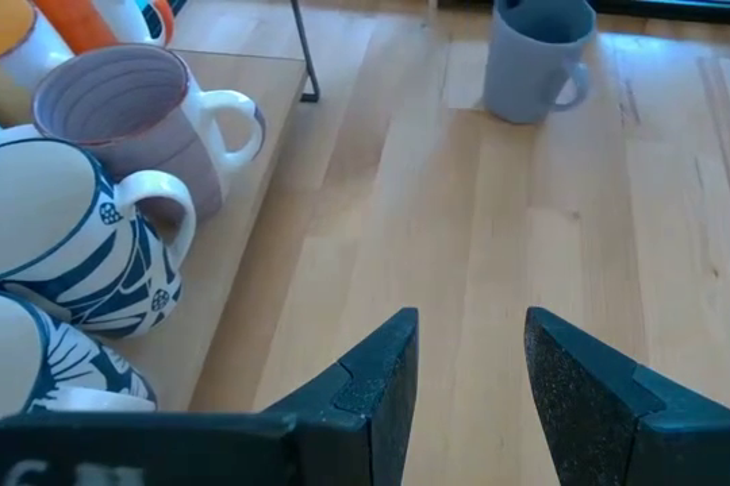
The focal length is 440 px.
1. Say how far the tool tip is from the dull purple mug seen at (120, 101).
30.0cm
